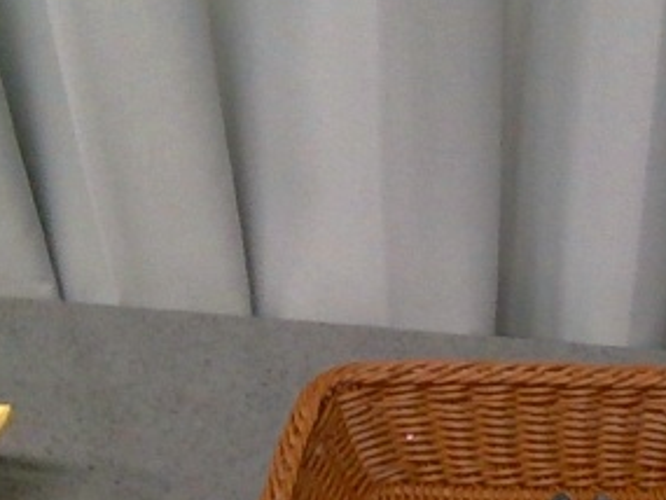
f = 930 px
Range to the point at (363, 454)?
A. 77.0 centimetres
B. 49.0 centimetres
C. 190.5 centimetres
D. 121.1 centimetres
B

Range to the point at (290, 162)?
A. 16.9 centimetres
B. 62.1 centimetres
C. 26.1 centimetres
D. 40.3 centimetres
B

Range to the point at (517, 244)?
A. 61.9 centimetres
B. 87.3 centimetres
A

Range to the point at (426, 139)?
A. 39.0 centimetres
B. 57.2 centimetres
B

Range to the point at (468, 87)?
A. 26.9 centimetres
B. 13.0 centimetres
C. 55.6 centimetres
C

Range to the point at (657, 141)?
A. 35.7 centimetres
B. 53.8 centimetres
B

